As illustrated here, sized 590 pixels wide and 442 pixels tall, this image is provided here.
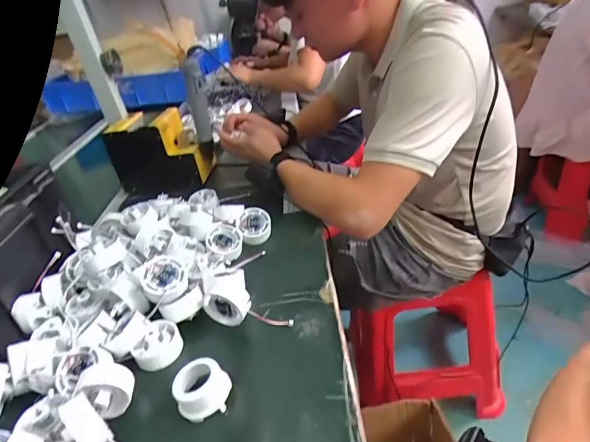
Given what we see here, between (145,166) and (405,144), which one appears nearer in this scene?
(405,144)

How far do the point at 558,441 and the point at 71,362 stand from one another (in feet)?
1.494

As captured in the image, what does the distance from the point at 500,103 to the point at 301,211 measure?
0.372m

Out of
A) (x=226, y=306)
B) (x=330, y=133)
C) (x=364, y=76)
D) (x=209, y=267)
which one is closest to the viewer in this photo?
(x=226, y=306)

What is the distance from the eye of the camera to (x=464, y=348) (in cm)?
128.9

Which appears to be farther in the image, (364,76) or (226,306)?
(364,76)

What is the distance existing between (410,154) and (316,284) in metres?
0.230

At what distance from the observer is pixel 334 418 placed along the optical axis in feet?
1.183

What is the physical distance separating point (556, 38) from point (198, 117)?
47.90 inches

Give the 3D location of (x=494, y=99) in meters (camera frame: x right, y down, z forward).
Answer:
(0.321, -0.196, 0.638)

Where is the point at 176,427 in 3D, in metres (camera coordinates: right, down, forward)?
(-0.115, 0.201, 0.386)

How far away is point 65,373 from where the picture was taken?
1.427ft

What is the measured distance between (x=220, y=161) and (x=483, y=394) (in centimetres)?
88.2

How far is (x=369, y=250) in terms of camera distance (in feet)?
2.675

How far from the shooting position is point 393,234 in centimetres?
79.7

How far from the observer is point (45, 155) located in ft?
5.773

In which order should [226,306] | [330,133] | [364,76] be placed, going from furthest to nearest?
[330,133] > [364,76] > [226,306]

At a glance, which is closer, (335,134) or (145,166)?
(145,166)

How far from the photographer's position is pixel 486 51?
1.942 ft

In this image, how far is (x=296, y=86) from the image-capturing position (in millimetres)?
1399

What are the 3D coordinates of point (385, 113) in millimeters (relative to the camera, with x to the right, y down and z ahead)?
(136, -162, 599)

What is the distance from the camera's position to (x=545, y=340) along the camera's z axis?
1.188 metres

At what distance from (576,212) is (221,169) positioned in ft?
4.491
